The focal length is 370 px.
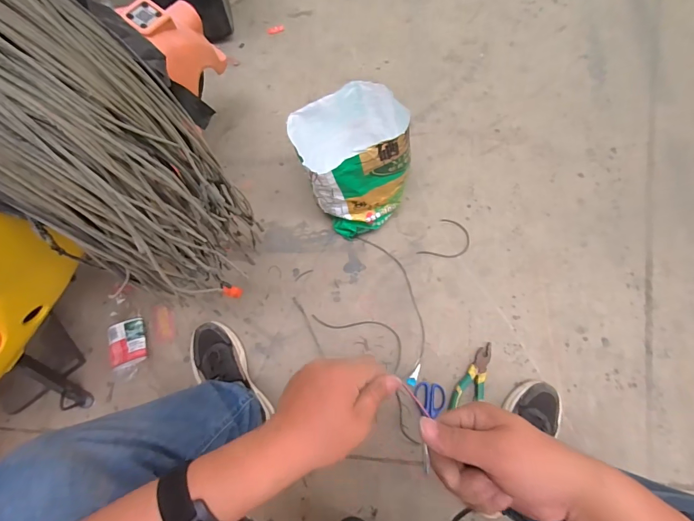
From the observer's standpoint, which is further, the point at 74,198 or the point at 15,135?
the point at 74,198

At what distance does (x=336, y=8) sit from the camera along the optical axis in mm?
1172

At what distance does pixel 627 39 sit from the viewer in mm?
1201

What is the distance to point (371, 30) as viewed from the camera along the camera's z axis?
1.143 meters

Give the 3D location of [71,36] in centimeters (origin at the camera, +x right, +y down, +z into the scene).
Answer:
(-26.0, -21.1, 35.1)

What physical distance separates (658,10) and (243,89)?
139.3cm

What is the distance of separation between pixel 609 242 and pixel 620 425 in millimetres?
432

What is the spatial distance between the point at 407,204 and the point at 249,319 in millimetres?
477

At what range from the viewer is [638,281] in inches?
35.17

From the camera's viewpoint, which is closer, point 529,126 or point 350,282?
point 350,282

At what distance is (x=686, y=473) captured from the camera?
0.736 metres

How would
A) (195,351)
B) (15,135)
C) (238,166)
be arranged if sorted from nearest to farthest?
(15,135), (195,351), (238,166)

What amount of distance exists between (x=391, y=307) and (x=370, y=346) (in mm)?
102

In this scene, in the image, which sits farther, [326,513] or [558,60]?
[558,60]

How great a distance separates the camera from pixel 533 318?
86.3cm

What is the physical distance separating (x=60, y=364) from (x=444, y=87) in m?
1.189

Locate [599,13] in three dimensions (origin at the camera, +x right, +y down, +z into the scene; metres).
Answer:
(0.836, -0.817, 1.234)

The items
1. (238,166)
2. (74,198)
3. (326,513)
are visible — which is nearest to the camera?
(74,198)

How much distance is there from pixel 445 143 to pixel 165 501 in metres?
0.973

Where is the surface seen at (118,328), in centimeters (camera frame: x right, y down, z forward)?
(-48.7, 14.4, 79.3)

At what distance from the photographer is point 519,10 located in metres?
1.198

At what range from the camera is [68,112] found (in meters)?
0.344

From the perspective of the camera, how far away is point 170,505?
259 mm
